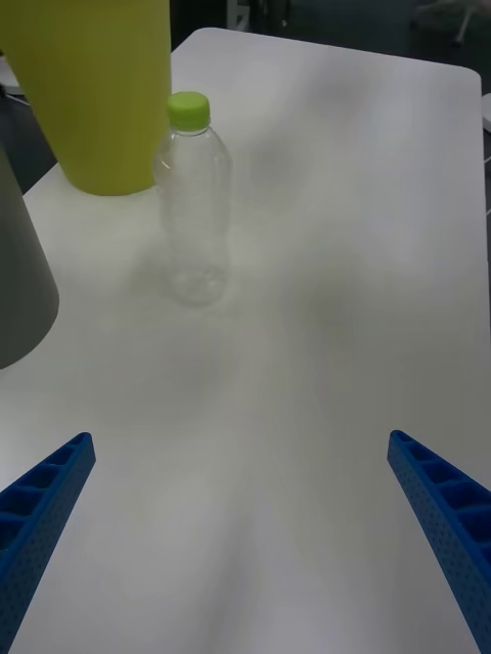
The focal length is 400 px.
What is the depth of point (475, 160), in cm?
61.5
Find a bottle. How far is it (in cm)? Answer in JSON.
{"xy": [193, 178], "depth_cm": 31.3}
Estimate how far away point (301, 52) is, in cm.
82.7
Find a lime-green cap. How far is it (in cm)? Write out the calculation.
Pixel: (184, 109)
Opposite edges: (168, 111), (209, 111)
Span in pixels = 209 - 168 = 41 px
Physical span ≈ 2.9 cm
Depth = focal length · physical span / span in pixels = 400 · 2.9 / 41 = 28.3 cm
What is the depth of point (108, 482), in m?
0.329
